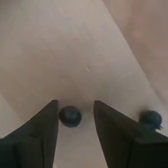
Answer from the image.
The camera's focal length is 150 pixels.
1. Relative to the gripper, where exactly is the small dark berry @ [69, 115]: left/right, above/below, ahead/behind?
Left: 7 mm, down: 3 mm and back: 3 mm.
